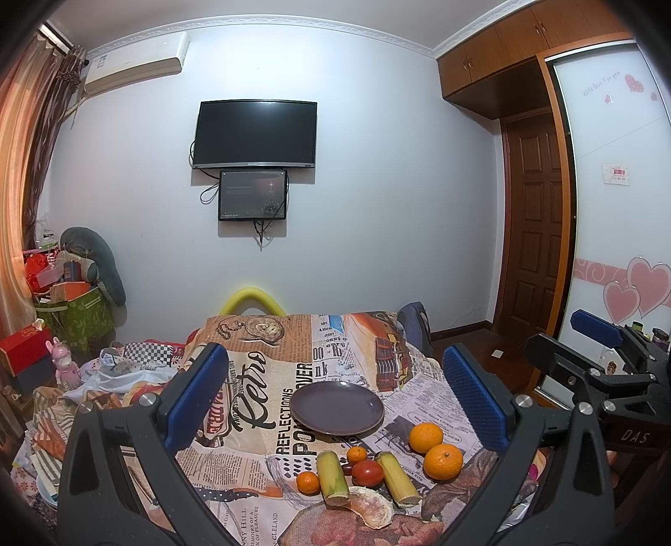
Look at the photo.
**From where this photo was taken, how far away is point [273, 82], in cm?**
130.1 centimeters

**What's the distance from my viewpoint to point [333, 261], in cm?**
163.4 centimeters

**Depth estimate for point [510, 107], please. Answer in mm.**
1461 millimeters

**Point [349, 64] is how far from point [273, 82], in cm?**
56.6 centimeters

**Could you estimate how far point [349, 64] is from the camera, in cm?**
140.1 centimeters

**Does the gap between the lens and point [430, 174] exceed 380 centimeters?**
no

